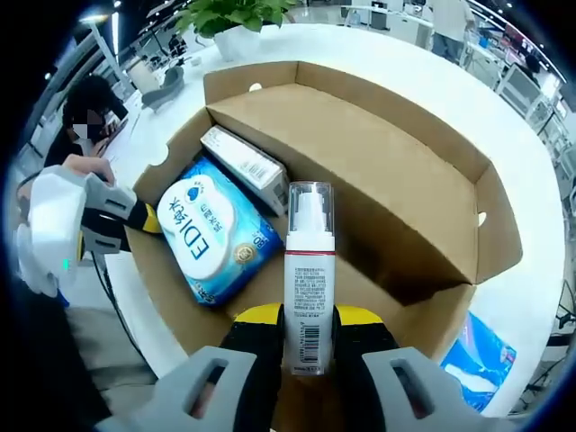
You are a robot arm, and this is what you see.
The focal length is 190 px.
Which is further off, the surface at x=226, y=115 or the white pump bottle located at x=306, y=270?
the surface at x=226, y=115
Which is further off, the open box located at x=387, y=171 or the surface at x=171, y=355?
the surface at x=171, y=355
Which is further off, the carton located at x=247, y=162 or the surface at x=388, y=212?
the carton located at x=247, y=162
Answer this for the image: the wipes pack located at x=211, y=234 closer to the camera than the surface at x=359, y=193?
no
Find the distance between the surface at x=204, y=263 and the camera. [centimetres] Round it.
14 centimetres
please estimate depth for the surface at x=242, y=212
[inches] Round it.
6 inches
